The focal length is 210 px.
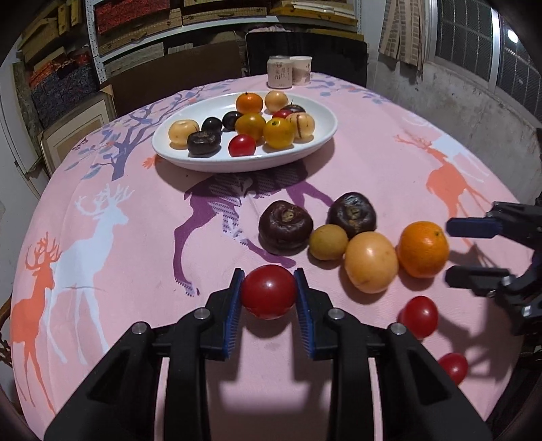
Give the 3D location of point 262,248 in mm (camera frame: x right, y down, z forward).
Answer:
(-4, 20, 165)

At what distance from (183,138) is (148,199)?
3.74 inches

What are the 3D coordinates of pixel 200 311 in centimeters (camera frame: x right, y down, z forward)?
(-2.9, 3.7, 7.9)

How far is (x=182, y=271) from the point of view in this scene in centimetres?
15.2

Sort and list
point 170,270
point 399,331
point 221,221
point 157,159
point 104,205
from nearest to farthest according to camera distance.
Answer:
point 399,331, point 170,270, point 221,221, point 104,205, point 157,159

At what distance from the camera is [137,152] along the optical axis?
0.922ft

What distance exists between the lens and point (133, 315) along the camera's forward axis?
0.125 m

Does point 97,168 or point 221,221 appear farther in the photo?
point 97,168

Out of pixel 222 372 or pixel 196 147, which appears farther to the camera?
pixel 196 147

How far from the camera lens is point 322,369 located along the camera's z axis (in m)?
0.104

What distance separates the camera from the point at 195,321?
2.85 inches

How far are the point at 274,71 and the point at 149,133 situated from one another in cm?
33.9

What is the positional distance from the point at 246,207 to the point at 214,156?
0.290ft

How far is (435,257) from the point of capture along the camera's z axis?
0.369ft

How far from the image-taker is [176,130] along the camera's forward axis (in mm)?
239

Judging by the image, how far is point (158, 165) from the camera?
0.814ft

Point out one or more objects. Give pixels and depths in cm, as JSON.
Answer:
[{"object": "white oval plate", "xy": [315, 105], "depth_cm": 29.3}, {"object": "can", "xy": [279, 72], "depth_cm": 42.4}, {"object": "small tan fruit", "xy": [328, 242], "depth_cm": 14.2}, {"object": "red tomato", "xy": [268, 292], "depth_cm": 10.0}, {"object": "pale yellow fruit", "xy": [371, 262], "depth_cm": 11.9}, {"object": "paper cup", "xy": [301, 70], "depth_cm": 44.6}]
